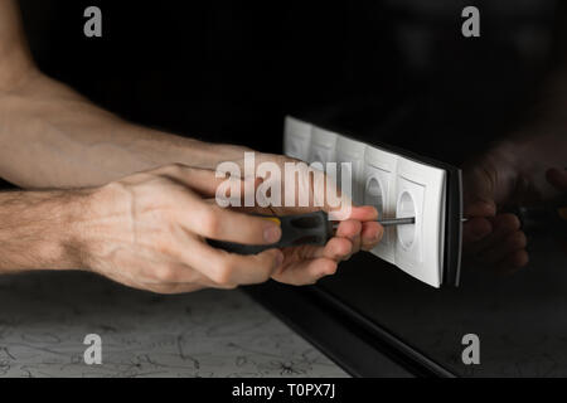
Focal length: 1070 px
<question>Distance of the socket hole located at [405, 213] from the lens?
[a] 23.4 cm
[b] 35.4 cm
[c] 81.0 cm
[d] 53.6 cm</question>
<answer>[c] 81.0 cm</answer>
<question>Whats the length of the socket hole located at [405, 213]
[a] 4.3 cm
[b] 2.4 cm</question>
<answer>[a] 4.3 cm</answer>
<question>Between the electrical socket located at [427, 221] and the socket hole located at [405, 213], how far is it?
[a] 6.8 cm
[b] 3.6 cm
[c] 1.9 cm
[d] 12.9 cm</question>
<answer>[b] 3.6 cm</answer>
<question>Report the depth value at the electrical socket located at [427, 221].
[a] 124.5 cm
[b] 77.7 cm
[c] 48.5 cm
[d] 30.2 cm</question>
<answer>[b] 77.7 cm</answer>
